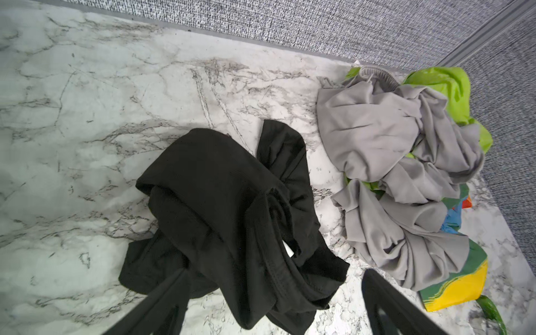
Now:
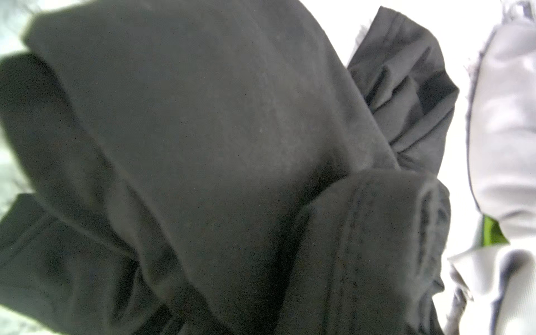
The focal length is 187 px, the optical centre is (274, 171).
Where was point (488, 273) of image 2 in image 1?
[348, 198]
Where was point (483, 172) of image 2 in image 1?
[330, 152]
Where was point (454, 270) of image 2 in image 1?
[335, 201]
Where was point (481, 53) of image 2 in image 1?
[315, 102]
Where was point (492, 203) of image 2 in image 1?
[338, 164]
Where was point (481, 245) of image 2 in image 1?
[345, 186]
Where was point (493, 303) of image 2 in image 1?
[355, 209]
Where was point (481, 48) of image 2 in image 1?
[314, 100]
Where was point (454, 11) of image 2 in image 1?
[296, 90]
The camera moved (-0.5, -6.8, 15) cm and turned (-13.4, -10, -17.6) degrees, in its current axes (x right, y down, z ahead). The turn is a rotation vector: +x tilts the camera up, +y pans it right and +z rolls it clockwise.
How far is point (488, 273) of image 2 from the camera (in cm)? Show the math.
Same point in image 1: (348, 198)
Lens distortion: small, but non-square pixels can throw off triangulation
Depth by eye ≈ 16.1 cm
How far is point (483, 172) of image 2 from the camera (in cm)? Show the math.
Same point in image 1: (330, 152)
Lens distortion: small
Without the rotation = (330, 152) rotated by (13.4, 10, 17.6) degrees = (382, 129)
Disparity in x = 382 - 483 = -101 px
Pixels from centre = 382 - 274 = 108 px
Depth = (focal length × move right - pixels from centre × move ahead) / disparity = (187 × (-0.5) - 108 × 15) / (-101) = (-93.5 - 1620) / (-101) = -1713.5 / (-101) = 17.0 cm
